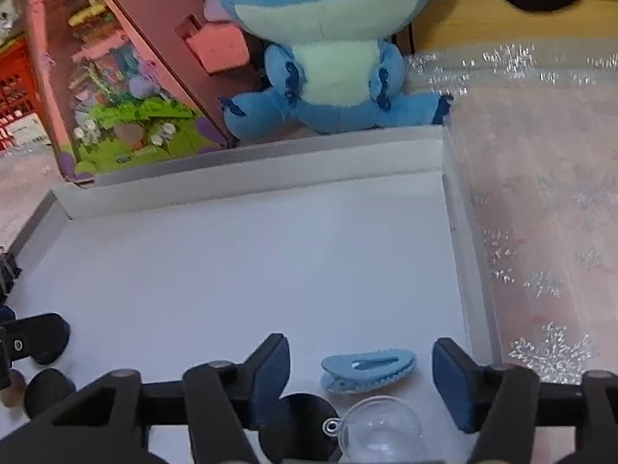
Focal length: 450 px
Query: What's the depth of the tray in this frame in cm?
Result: about 23.5cm
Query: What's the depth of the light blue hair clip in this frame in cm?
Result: about 17.5cm
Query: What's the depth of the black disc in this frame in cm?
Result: about 16.1cm
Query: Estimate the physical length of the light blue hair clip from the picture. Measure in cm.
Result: about 4.0cm
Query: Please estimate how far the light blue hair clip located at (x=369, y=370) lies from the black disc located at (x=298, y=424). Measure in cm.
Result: about 3.6cm
